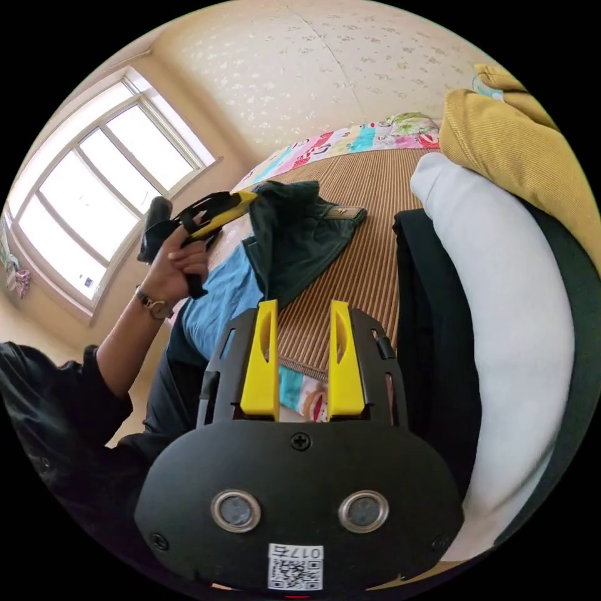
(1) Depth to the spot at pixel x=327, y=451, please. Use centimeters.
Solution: It's roughly 4.1 cm from the lens.
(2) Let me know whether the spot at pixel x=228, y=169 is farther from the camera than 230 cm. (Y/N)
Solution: N.
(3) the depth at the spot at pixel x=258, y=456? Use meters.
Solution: I'd say 0.040 m.
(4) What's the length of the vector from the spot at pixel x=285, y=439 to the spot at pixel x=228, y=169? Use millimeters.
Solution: The distance is about 1854 mm.
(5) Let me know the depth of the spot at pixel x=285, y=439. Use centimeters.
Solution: Roughly 4.4 cm.
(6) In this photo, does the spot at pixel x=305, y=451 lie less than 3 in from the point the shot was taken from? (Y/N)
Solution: Y.
